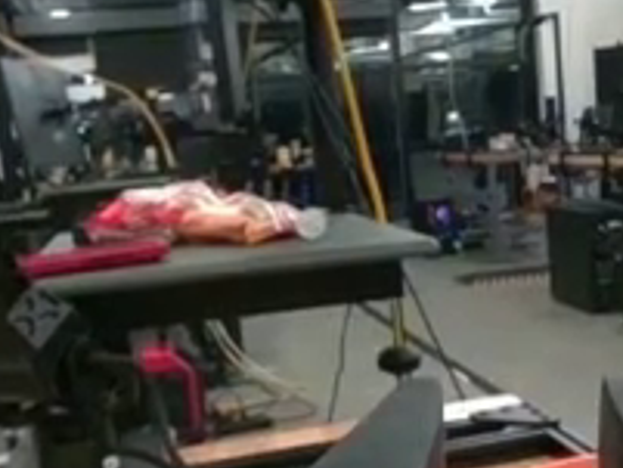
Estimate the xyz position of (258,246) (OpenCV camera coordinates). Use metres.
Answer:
(-0.056, 0.014, 1.164)

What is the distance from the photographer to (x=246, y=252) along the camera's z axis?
3.749 feet

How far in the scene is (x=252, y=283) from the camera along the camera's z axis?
1079mm

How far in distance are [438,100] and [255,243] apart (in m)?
4.407

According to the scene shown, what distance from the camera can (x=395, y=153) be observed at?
5.514 metres

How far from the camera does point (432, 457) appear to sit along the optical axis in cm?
8.4

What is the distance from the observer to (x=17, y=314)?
2.296 feet

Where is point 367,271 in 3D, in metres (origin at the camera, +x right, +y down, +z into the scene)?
(0.064, 0.041, 1.113)

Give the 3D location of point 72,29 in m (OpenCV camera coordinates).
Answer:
(-1.188, -1.036, 5.275)

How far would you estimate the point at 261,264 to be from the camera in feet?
3.549

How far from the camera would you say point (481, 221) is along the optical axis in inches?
219.13

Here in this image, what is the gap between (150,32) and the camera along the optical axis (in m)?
5.288

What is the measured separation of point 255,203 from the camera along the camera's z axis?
128.4 cm
